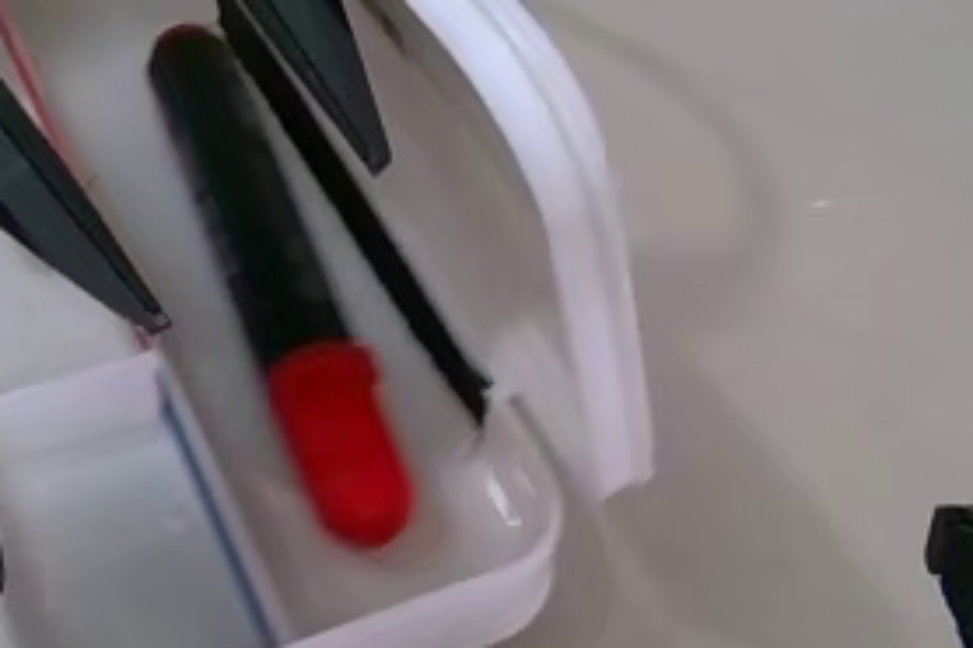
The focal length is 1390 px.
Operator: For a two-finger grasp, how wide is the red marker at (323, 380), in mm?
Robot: roughly 16 mm
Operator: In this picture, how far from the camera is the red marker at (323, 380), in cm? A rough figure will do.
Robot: roughly 22 cm
